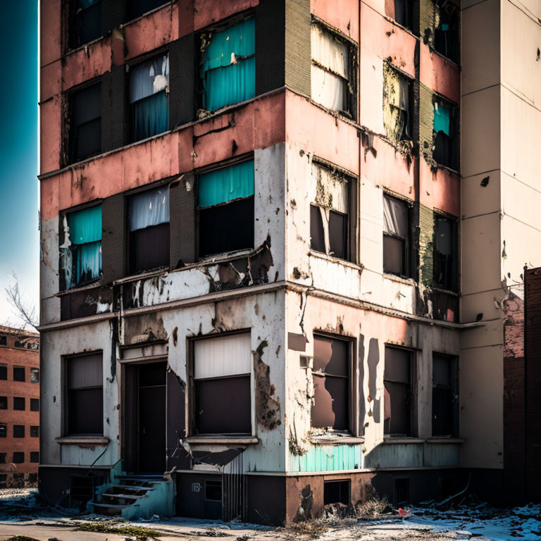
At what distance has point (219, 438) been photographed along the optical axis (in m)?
14.8

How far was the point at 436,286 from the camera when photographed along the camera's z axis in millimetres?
18531

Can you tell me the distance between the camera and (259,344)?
14.4 metres

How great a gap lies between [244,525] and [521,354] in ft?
25.5

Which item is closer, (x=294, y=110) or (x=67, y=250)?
(x=294, y=110)

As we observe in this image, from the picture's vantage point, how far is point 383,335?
16609 millimetres

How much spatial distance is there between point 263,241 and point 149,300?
344cm

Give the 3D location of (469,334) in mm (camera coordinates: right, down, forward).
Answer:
(4929, 1597, 18750)

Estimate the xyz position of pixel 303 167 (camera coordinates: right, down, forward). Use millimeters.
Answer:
(640, -2015, 14781)

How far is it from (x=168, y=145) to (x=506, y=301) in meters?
8.74

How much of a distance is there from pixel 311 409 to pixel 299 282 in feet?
8.00

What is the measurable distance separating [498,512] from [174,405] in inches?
285

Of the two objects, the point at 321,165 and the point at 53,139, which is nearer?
the point at 321,165

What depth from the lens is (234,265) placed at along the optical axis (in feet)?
49.4

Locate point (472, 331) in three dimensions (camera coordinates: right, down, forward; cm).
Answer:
(498, 150, 1869)

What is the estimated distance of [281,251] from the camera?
46.8ft

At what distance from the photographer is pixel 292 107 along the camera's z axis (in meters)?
14.6

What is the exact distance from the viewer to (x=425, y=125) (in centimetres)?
1867

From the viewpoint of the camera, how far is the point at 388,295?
1688cm

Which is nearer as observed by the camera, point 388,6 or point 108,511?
point 108,511

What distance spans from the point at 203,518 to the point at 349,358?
4325 mm
